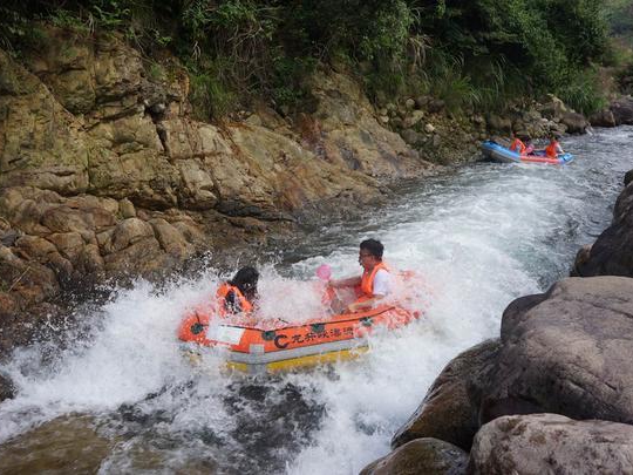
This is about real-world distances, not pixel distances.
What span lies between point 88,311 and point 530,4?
1927cm

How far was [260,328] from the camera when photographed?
18.9 ft

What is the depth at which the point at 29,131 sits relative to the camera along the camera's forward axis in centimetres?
699

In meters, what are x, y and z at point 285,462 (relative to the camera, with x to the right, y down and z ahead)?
(-0.24, 1.71, 4.24)

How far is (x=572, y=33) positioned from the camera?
2111cm

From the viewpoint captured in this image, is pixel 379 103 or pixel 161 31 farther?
pixel 379 103

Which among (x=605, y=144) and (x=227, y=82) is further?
(x=605, y=144)

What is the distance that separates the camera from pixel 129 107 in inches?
313

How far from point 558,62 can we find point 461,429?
62.3ft

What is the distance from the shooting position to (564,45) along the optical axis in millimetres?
21065

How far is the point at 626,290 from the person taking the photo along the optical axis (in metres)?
3.82

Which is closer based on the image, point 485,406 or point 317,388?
point 485,406

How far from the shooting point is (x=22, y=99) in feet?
23.1

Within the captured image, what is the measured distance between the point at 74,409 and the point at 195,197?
3.97 m

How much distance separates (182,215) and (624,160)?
13527mm

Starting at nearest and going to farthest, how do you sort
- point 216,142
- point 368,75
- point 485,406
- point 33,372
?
point 485,406
point 33,372
point 216,142
point 368,75

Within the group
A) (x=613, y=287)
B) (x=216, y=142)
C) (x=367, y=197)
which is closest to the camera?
(x=613, y=287)

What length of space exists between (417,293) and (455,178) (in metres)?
7.11

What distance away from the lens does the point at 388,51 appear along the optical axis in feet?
44.4

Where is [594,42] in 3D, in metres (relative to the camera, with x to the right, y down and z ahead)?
(10.65, -7.45, 21.45)

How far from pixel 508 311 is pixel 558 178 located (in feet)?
34.9

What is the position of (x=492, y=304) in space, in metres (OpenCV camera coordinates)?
(2.22, 0.84, 7.04)

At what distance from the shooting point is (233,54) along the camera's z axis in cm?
1028
